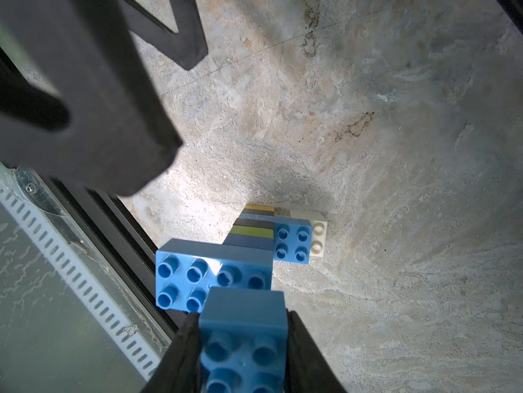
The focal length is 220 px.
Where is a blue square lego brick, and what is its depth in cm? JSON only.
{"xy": [242, 322], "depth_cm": 7.9}
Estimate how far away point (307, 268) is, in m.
0.252
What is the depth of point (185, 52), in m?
0.120
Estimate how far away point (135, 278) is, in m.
0.284
